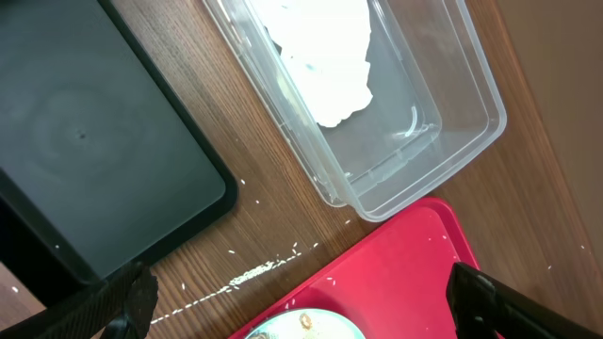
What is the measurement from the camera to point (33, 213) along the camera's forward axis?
0.28 metres

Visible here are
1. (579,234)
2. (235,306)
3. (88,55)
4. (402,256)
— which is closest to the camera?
(88,55)

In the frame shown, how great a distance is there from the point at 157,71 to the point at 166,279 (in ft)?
0.69

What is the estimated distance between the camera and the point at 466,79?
31.1 cm

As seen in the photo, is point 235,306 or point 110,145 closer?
point 110,145

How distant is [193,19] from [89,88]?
4.76 inches

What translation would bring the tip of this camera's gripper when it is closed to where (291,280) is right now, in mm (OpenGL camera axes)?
(-11, -94, -260)

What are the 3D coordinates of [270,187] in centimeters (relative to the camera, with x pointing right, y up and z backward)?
(-3.4, -1.9, -34.2)

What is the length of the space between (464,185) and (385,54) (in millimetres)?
209

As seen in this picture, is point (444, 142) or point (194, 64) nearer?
point (194, 64)

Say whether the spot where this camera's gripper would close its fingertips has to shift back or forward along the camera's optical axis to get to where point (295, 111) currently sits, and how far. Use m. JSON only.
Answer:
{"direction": "forward", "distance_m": 0.199}

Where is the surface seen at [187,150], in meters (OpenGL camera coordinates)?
(-0.117, 0.021, -0.310)

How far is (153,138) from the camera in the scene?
30.1 centimetres

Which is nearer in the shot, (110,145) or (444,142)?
(110,145)

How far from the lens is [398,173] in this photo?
366mm

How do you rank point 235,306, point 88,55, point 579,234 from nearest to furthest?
point 88,55 < point 235,306 < point 579,234

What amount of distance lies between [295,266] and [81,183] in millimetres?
234

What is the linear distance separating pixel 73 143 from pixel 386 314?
1.324 ft

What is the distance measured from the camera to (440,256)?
0.41 metres

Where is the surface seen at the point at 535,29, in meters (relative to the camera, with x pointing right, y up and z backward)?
(0.341, 0.206, -0.441)

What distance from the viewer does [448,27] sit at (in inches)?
11.82

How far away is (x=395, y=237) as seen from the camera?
0.39 m

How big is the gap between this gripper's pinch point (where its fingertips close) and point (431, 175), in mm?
230

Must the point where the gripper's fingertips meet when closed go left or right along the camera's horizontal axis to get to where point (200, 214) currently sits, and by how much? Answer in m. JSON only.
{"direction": "left", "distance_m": 0.104}

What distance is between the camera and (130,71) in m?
0.29

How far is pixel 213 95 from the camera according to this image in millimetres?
318

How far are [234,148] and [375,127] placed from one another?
6.69 inches
